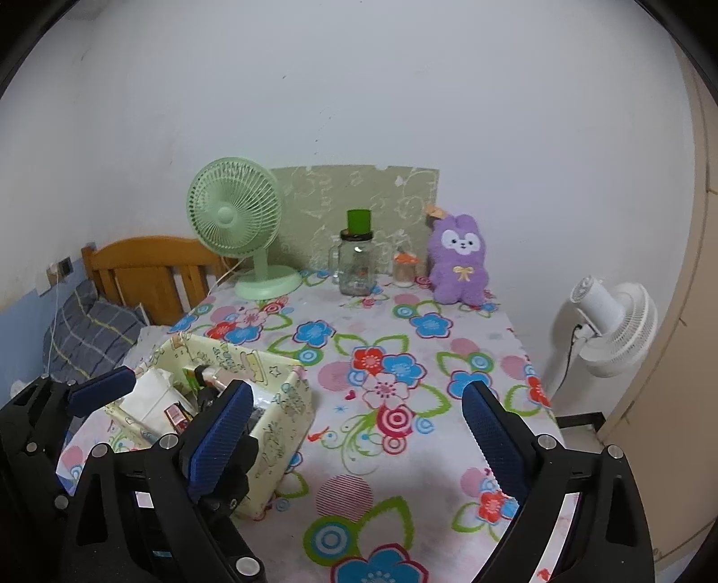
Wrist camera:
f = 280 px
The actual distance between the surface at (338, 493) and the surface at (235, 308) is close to 45.8 centimeters.
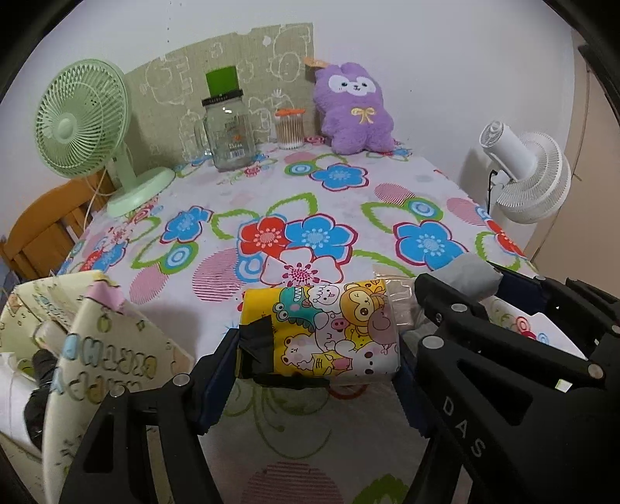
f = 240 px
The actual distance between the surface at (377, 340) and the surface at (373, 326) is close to 0.7 centimeters.
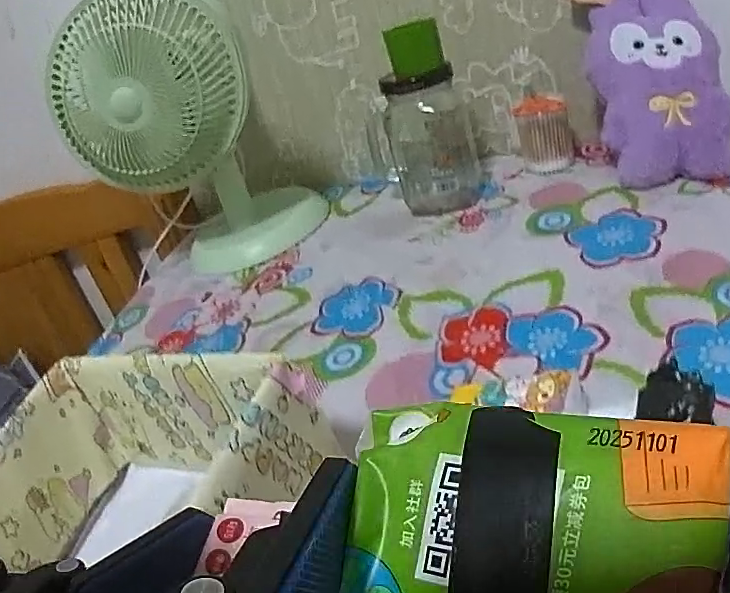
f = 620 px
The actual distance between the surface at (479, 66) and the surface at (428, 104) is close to 14.6 centimeters.
